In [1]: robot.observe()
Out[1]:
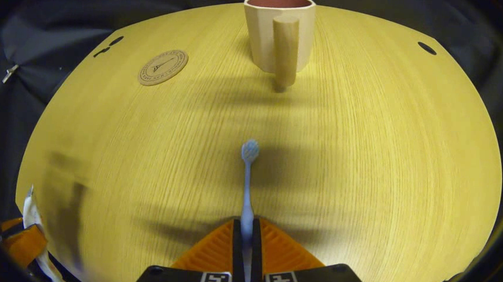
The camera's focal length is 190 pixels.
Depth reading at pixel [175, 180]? Approximately 0.171 m
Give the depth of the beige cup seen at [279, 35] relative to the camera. Approximately 0.133 m
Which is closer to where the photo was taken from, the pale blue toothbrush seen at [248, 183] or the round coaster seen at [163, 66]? The pale blue toothbrush
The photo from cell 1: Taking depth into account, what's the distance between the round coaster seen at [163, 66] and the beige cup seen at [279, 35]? Approximately 0.210 m
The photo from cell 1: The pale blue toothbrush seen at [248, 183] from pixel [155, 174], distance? Approximately 0.098 m
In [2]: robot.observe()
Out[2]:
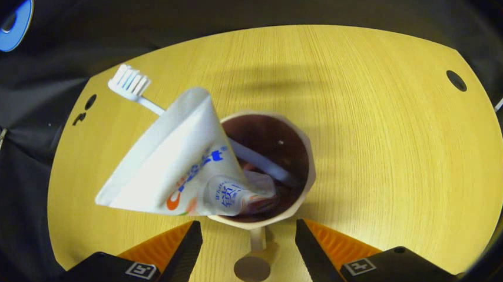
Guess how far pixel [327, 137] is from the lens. Approximately 0.208 m
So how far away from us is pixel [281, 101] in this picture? Approximately 0.240 m
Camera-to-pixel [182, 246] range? Approximately 0.096 m
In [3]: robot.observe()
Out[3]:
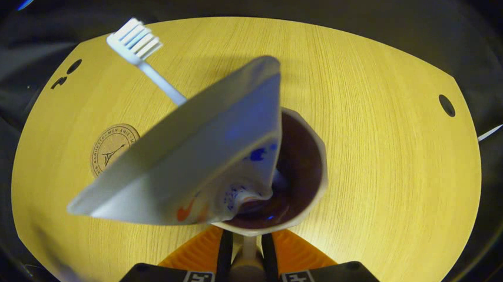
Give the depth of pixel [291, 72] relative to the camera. Approximately 0.238 m
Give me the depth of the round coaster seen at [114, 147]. Approximately 0.205 m
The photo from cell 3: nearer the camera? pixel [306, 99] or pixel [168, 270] Pixel [168, 270]
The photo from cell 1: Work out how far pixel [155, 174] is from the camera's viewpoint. Approximately 0.176 m
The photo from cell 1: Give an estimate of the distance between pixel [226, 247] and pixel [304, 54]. Approximately 0.234 m
